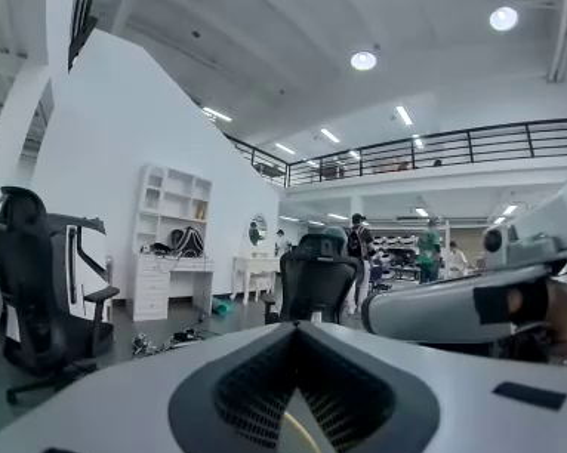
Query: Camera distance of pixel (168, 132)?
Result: 2.70 meters
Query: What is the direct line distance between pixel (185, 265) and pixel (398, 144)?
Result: 5.20 meters
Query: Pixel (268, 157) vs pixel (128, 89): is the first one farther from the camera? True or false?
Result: true
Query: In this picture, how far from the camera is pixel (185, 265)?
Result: 2.49 meters
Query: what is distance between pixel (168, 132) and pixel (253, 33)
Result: 3.61 meters
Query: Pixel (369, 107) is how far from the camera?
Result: 5.25 meters
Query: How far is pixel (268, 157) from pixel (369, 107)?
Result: 3.24 meters
